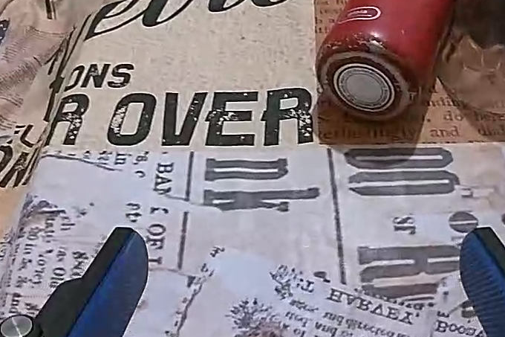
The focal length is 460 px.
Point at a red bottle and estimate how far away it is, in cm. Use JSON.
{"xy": [375, 61], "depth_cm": 21.7}
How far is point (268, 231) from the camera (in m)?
0.21
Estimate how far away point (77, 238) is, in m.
0.20
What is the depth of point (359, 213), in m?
0.22
